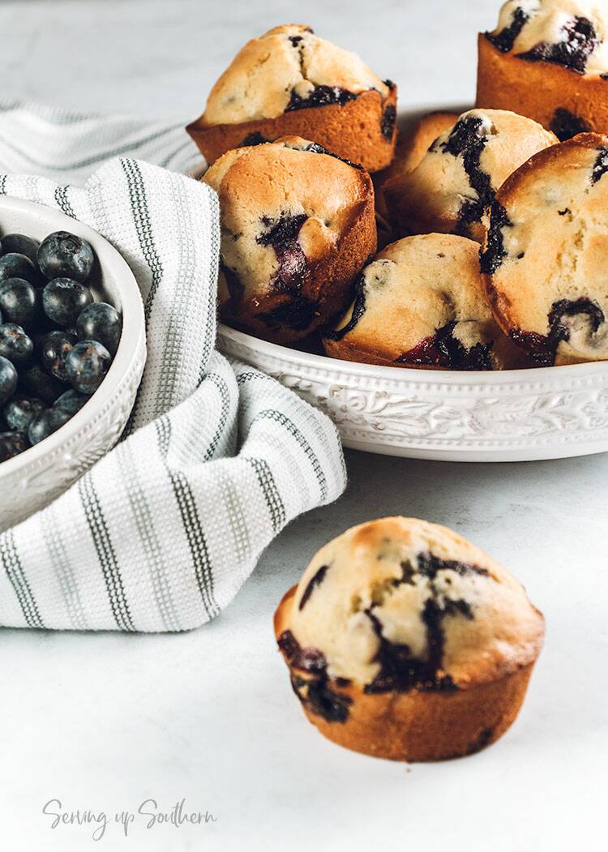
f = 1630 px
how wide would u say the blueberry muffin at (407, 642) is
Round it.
The blueberry muffin at (407, 642): about 3 inches.
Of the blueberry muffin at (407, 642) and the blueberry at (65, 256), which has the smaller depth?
The blueberry muffin, I think.
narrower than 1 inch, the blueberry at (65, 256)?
yep
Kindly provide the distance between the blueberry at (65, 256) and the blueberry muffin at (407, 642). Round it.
Around 7 inches, point to point.
